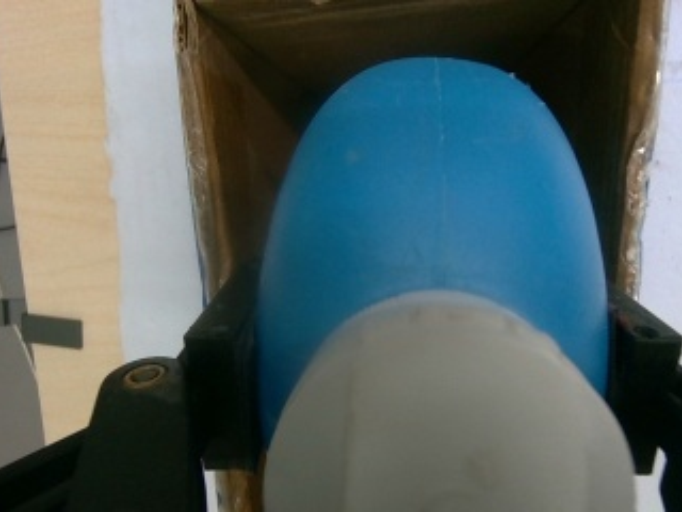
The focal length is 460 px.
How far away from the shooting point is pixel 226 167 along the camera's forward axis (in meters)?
0.120

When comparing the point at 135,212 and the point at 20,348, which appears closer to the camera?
the point at 135,212

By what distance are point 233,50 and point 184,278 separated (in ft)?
0.646

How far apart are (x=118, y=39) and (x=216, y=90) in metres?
0.209

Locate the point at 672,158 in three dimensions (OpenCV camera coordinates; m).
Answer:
(0.177, -0.052, 0.236)

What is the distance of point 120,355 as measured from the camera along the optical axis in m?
0.331

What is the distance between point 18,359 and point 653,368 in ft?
4.426

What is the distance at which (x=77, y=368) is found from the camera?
0.337 metres

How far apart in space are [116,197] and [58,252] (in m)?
0.070

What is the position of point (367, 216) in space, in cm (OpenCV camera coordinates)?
(0.4, -0.6, 6.8)

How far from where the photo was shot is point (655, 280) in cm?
25.2

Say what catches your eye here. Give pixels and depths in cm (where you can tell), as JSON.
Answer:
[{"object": "white cap", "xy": [446, 425]}, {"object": "blue bottle", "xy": [435, 201], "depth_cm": 6.7}]

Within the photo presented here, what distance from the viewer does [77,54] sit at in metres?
0.293

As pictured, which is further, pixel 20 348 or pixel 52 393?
pixel 20 348

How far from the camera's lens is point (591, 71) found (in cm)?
11.2

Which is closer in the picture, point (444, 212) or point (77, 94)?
point (444, 212)

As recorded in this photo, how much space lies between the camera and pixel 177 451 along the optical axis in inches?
2.13

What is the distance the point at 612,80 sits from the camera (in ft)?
0.326
